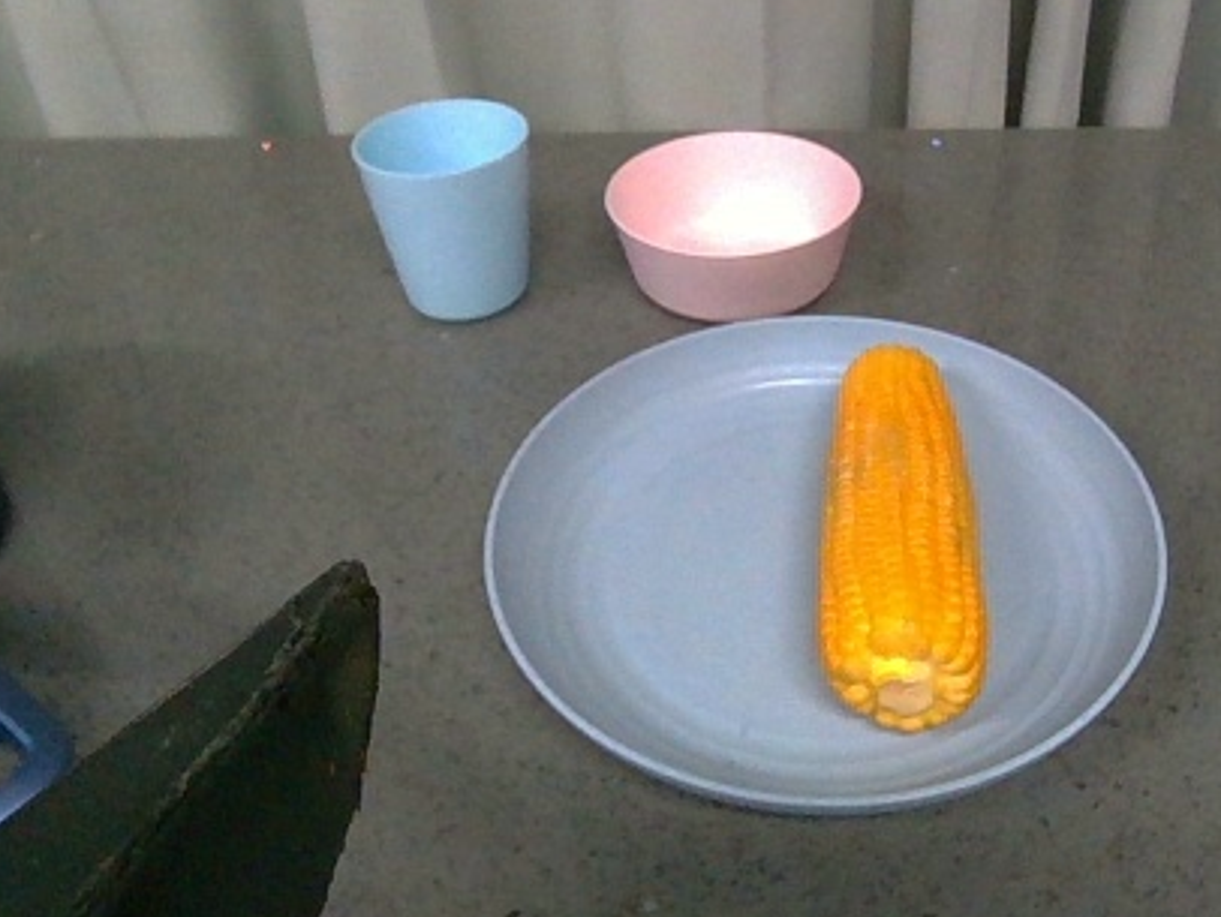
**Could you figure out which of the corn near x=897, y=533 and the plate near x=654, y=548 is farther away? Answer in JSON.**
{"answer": "plate"}

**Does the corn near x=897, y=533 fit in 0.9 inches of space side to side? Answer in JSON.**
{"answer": false}

